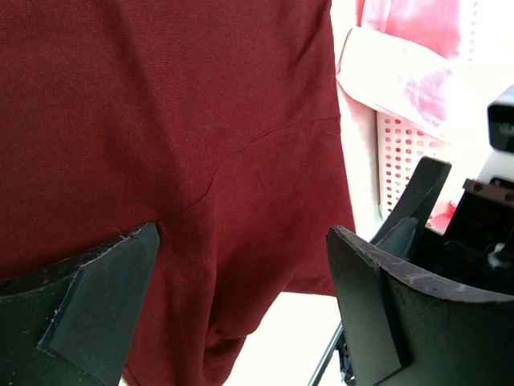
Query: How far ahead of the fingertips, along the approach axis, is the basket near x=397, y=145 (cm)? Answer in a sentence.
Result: In the pointing direction, the distance still to close between the jaws and the basket near x=397, y=145 is 18.9 cm.
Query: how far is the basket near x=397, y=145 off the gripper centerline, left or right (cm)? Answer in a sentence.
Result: The horizontal offset in the image from the tool tip to the basket near x=397, y=145 is 17.0 cm right.
